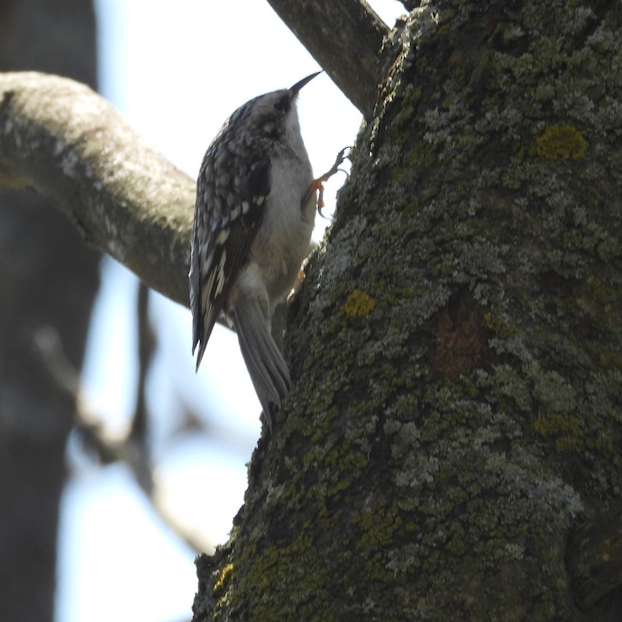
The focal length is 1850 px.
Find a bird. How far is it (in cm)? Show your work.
Position in the image: (253, 233)
Opposite edges: (263, 94), (267, 422)
Apparent size = √((267 - 263)² + (422 - 94)²) = 328 px
True size ≈ 12.4 cm
Depth = focal length · true size / apparent size = 1850 · 12.4 / 328 = 69.9 cm
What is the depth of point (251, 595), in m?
0.41
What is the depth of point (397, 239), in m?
0.43
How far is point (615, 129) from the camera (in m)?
0.43
